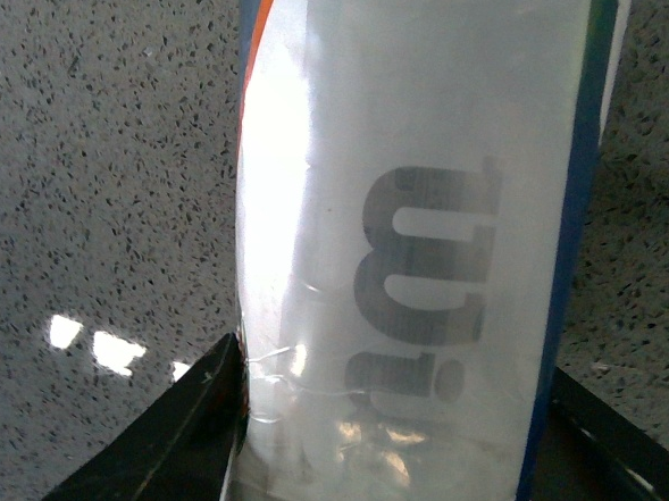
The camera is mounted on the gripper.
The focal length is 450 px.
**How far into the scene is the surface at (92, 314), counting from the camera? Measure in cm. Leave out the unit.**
16.3

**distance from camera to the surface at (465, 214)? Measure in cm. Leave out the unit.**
6.7

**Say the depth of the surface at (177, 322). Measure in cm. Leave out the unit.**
15.4

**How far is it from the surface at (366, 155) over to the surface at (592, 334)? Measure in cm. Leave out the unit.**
9.2

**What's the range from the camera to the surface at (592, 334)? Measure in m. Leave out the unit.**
0.123

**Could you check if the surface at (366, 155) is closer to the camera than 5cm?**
No

